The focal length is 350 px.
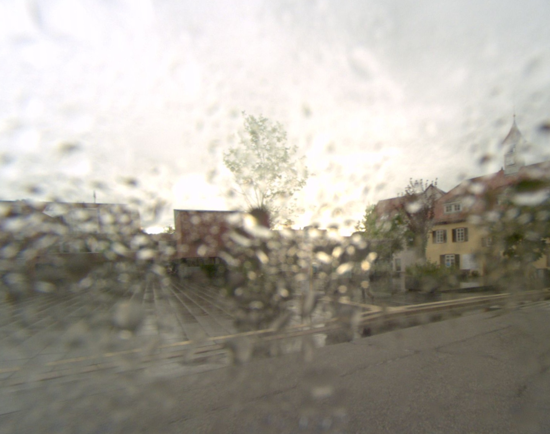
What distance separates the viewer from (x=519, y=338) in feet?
25.2

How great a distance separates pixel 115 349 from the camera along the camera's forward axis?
7.82 meters

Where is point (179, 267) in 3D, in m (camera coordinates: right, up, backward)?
(-16.27, -9.03, -62.85)

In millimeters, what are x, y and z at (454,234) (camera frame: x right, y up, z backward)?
(21030, -2005, -38633)

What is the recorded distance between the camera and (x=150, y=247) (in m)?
59.4

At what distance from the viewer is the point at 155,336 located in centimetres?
910

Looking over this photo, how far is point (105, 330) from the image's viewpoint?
33.2 feet

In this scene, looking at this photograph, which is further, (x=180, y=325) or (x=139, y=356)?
(x=180, y=325)

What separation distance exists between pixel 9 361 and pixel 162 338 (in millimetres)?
2933

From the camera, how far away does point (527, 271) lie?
30897mm

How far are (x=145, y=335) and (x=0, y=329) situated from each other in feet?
15.3

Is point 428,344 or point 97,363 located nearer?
point 97,363

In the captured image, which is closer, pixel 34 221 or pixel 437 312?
pixel 437 312

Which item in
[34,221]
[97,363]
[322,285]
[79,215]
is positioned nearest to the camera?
[97,363]

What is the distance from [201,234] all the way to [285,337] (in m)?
45.4

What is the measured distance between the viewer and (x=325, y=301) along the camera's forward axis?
616 inches

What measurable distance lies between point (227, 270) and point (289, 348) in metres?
44.2

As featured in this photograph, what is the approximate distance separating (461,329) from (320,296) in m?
8.68

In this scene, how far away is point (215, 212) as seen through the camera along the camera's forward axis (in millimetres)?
53784

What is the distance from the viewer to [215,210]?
66.7 meters

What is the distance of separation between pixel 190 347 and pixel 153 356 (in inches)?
32.4

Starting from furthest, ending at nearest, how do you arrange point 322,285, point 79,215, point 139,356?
point 79,215, point 322,285, point 139,356

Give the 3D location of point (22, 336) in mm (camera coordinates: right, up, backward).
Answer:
(-6502, -3177, -9588)
